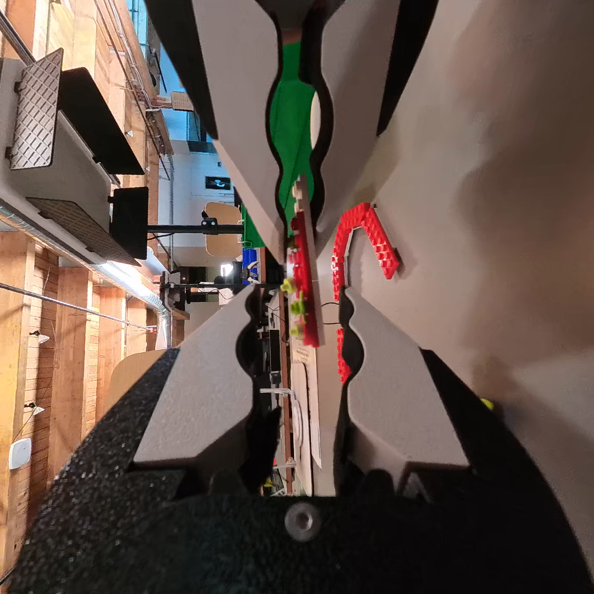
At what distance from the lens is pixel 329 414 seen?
14.66 inches

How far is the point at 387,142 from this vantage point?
0.226 meters

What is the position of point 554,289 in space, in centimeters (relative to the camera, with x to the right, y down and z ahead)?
(9.1, -0.2, 10.4)

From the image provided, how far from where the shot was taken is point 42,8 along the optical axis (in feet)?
12.678

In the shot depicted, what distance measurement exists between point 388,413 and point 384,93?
113mm

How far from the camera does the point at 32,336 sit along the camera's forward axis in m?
3.609

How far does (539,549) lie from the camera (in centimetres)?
4.6

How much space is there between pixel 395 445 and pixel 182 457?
46 mm

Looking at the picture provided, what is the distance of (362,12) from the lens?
0.101 meters

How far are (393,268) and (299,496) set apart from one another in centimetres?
17.6

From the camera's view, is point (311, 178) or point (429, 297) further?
point (311, 178)

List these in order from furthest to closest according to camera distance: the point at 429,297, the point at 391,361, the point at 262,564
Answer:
the point at 429,297
the point at 391,361
the point at 262,564

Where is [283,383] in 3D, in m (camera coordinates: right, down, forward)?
(-0.075, 0.502, 1.636)

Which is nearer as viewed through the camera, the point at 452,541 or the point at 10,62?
the point at 452,541

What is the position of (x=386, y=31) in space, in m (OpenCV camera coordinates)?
(0.030, -0.087, 0.104)

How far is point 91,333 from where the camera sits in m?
4.942

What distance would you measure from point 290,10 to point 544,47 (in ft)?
0.305

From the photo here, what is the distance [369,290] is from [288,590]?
0.230 metres

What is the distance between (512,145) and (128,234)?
70.6 cm

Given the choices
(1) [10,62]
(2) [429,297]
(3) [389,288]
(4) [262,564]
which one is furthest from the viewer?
(1) [10,62]

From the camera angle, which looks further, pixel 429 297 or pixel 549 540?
pixel 429 297

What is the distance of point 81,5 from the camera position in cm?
482.8

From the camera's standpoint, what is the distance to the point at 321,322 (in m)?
0.142
